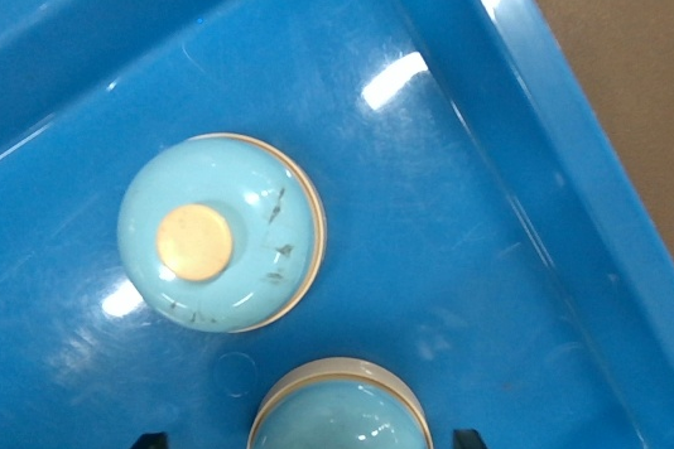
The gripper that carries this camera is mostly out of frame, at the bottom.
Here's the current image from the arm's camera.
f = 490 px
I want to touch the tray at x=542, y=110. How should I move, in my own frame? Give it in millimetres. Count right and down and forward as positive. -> [67, -105, -15]
